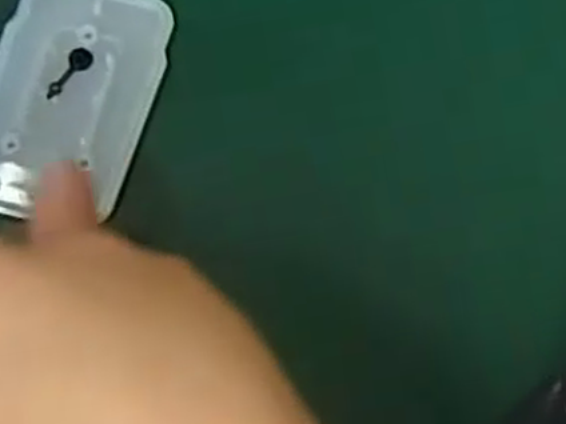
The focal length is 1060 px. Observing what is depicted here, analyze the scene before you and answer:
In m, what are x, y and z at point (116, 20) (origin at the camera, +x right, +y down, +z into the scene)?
(-0.047, -0.054, 0.295)

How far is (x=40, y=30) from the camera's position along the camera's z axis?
29.4 centimetres

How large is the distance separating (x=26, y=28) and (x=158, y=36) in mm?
37

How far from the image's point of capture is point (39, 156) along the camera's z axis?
28.4cm

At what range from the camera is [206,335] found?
0.617 feet

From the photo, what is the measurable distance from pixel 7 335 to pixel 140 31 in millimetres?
133

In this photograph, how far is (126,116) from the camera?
0.287 metres

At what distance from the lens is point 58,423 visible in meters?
0.174

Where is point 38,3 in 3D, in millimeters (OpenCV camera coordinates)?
(-69, -59, 295)

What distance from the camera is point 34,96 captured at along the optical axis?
0.290 m

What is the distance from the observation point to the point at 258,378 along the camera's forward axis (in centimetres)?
18.6

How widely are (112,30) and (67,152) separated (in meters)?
0.038

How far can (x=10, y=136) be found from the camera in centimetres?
28.6

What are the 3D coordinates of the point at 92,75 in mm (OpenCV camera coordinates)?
(-53, -38, 290)

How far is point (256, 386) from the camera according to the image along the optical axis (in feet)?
0.602
